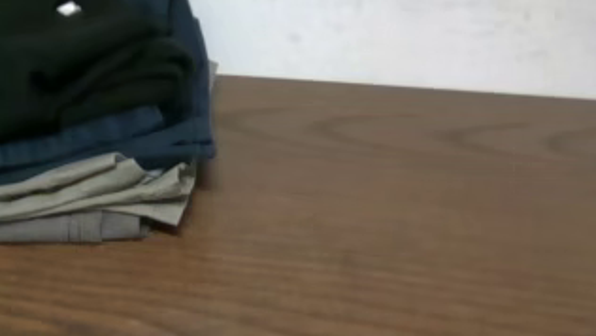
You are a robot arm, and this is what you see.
the point at (442, 180) vs the point at (498, 246), which is further away
Return JSON. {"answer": "point at (442, 180)"}
Which is farther out, the point at (451, 17) or the point at (487, 282)? Return JSON. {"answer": "point at (451, 17)"}
Please give distance of the point at (487, 282) from the point at (451, 17). Report lengths in centimetres. Return JSON. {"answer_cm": 29.9}
Estimate depth: the point at (151, 208). Report lengths in centimetres. Return JSON. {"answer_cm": 36.5}
camera to the point at (421, 327) distance pls
Report lengths in centimetres. Return JSON. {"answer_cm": 34.0}
What distance is the point at (176, 108) from the camera at (centimetres)? Return JSON. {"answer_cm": 37.9}
How far is the point at (151, 208) away from the point at (176, 108) (centimetres)? Return JSON. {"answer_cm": 6.4}
